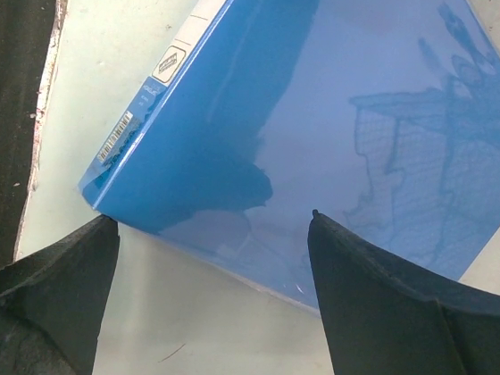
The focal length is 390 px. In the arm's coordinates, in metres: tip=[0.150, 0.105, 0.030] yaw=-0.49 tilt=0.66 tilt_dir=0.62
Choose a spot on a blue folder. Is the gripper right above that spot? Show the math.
Blue folder: at (337, 104)
Spot straight below the gripper: (206, 212)
Gap right in the picture ≈ 0.062 m
Gap up in the picture ≈ 0.041 m
Picture right, in the arm's axes = (cos(yaw), sin(yaw)) = (cos(-0.49), sin(-0.49)) = (0.882, -0.471)
Picture up, in the arm's axes = (-sin(yaw), cos(yaw)) = (0.471, 0.882)
Move = gap right × picture right + gap up × picture up = 0.062 × (0.882, -0.471) + 0.041 × (0.471, 0.882) = (0.074, 0.007) m
Goal = tip + move = (0.150, 0.105) + (0.074, 0.007) = (0.224, 0.112) m
Distance to move = √(0.074² + 0.007²) = 0.074 m
Lined up (within 0.02 m)? 0.074 ≥ 0.02, so no
